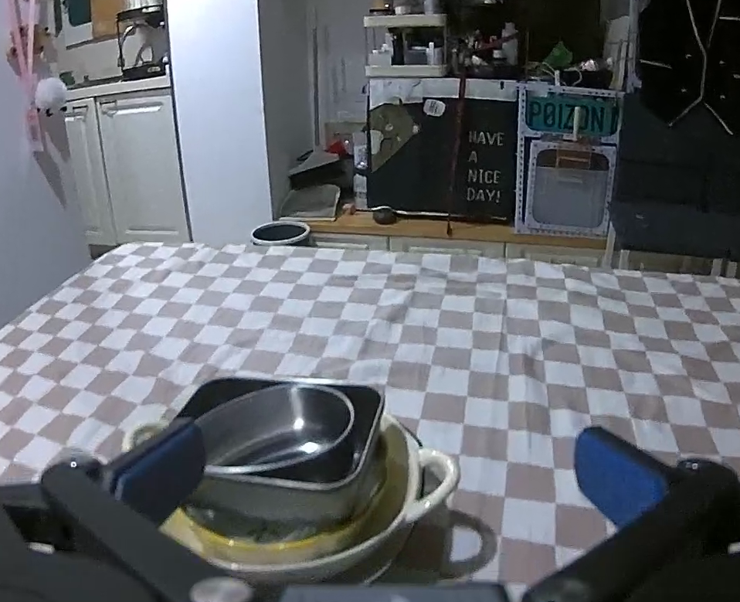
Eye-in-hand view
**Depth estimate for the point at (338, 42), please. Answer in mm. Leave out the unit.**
2539

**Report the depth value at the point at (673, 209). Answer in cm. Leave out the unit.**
195.9

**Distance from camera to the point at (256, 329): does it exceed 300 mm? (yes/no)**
Yes

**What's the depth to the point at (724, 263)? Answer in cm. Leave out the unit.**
171.6

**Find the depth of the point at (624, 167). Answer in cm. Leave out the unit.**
199.6

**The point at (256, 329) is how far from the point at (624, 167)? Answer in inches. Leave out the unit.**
71.7

